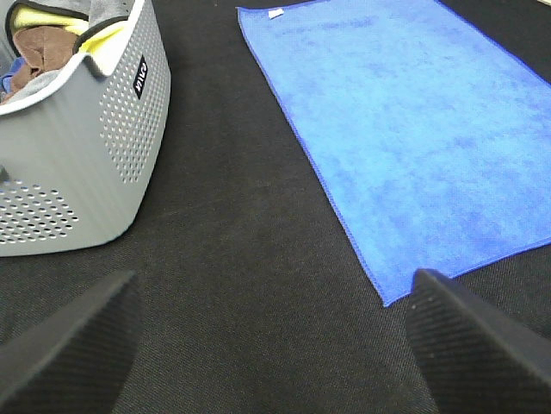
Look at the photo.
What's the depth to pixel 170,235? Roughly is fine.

Maybe 45 cm.

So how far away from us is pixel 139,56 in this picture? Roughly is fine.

Approximately 47 cm.

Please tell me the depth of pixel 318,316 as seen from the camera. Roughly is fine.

38 cm or so.

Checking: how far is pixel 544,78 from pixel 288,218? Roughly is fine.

I get 41 cm.

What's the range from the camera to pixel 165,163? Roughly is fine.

Maybe 52 cm.

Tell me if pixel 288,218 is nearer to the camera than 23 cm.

No

